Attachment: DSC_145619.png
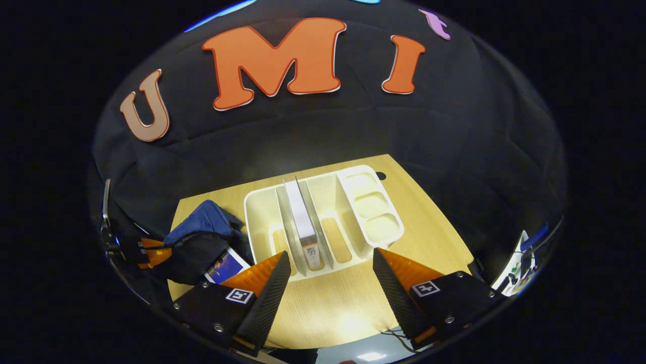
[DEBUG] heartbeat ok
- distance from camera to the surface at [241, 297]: 6.1 cm
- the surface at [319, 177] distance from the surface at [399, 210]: 33.2 cm
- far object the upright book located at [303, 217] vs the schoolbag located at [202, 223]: the schoolbag
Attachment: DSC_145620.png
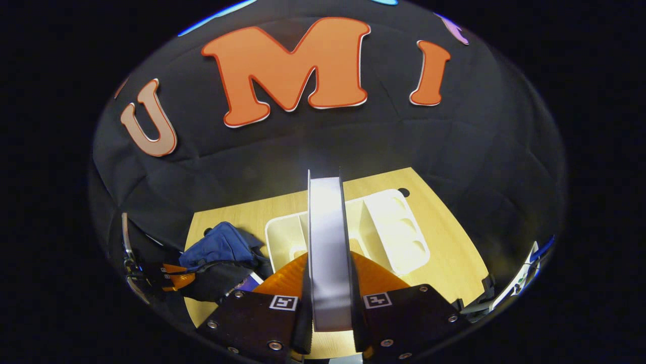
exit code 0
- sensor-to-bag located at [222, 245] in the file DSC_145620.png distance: 33.3 cm
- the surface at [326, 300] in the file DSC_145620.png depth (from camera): 8.4 cm
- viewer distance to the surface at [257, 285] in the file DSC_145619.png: 8.4 cm
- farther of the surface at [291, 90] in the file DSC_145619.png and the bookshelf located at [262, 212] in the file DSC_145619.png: the bookshelf located at [262, 212] in the file DSC_145619.png
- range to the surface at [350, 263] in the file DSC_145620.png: 10.4 cm
